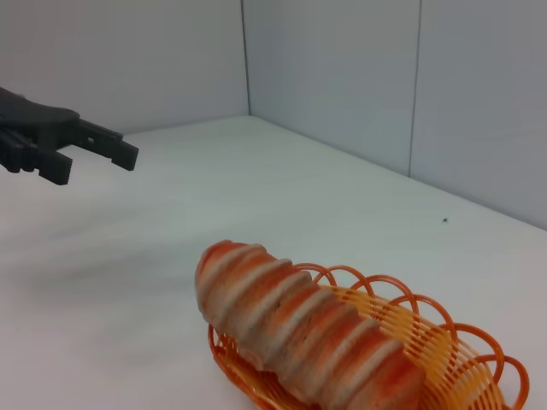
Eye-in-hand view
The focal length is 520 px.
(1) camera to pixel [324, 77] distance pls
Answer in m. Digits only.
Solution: 0.732
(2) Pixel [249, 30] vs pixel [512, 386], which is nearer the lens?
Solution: pixel [512, 386]
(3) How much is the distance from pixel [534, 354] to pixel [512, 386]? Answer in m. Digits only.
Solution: 0.037
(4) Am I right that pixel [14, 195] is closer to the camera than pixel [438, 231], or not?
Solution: no
